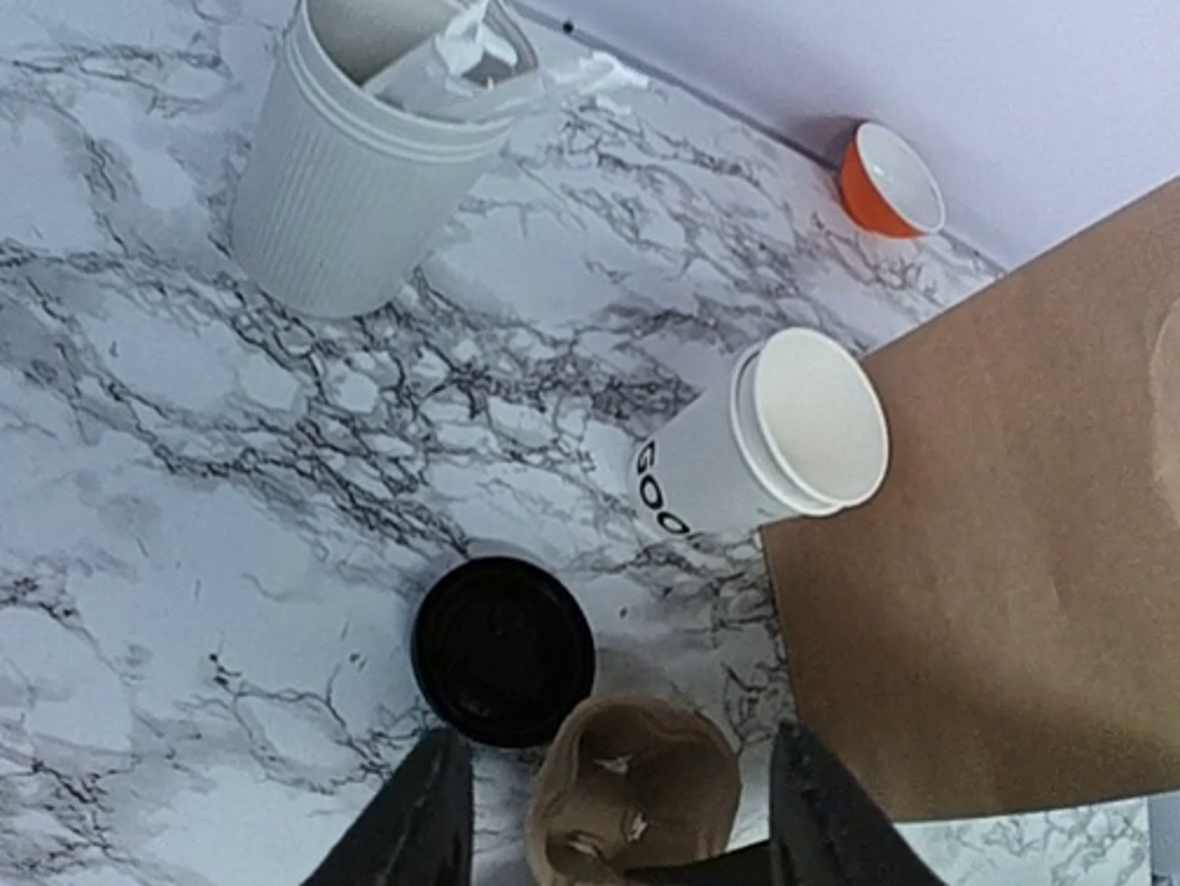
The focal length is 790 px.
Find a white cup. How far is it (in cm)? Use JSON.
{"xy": [788, 438], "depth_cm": 34.5}
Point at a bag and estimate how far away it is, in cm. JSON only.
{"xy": [1078, 604], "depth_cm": 30.2}
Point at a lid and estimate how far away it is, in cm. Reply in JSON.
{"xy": [501, 639], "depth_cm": 35.5}
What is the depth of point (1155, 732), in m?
0.261
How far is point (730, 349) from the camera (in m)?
0.533
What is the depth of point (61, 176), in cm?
32.9
